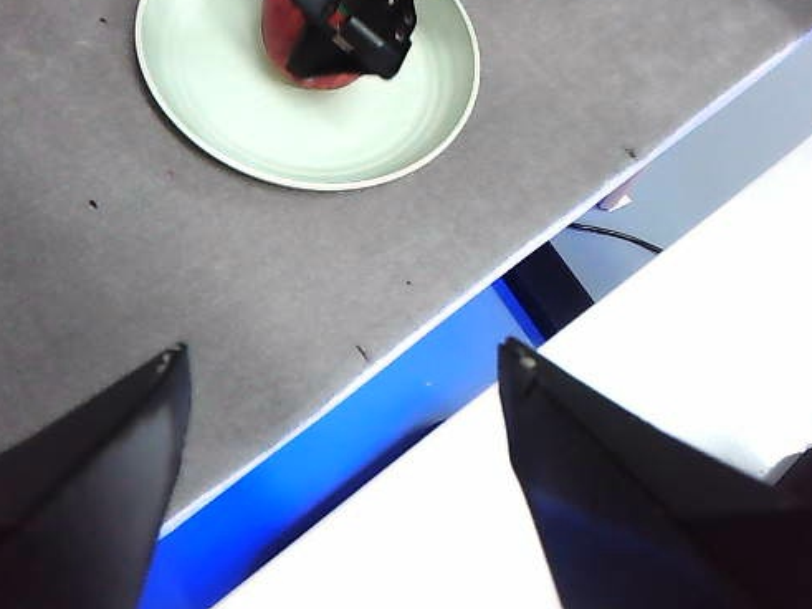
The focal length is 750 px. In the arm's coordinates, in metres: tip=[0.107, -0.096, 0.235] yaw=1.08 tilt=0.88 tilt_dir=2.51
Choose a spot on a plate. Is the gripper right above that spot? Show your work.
Plate: pixel (220, 98)
Going straight down, the gripper lands at: (261, 530)
Error right in the image ≈ -0.036 m
Error up in the image ≈ 0.227 m
Image right, in the arm's axes = (cos(yaw), sin(yaw)) = (cos(1.08), sin(1.08)) = (0.471, 0.882)
Image up, in the arm's axes = (-sin(yaw), cos(yaw)) = (-0.882, 0.471)
Move = error right * image right + error up * image up = -0.036 * (0.471, 0.882) + 0.227 * (-0.882, 0.471) = (-0.217, 0.075) m
New position = tip + move = (0.107, -0.096) + (-0.217, 0.075) = (-0.110, -0.021) m
Distance to move = sqrt((-0.217)^2 + 0.075^2) = 0.230 m
Lined up (within 0.02 m)? 0.230 >= 0.02, so no
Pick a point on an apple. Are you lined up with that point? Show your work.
Apple: pixel (281, 14)
Going straight down, the gripper lands at: (261, 530)
Error right in the image ≈ -0.007 m (measured in the arm's xy plane; from this camera angle, the point appears right of the landing spot)
Error up in the image ≈ 0.250 m
Image right, in the arm's axes = (cos(yaw), sin(yaw)) = (cos(1.08), sin(1.08)) = (0.471, 0.882)
Image up, in the arm's axes = (-sin(yaw), cos(yaw)) = (-0.882, 0.471)
Move = error right * image right + error up * image up = -0.007 * (0.471, 0.882) + 0.250 * (-0.882, 0.471) = (-0.224, 0.112) m
New position = tip + move = (0.107, -0.096) + (-0.224, 0.112) = (-0.117, 0.016) m
Distance to move = sqrt((-0.224)^2 + 0.112^2) = 0.250 m
Lined up (within 0.02 m)? 0.250 >= 0.02, so no
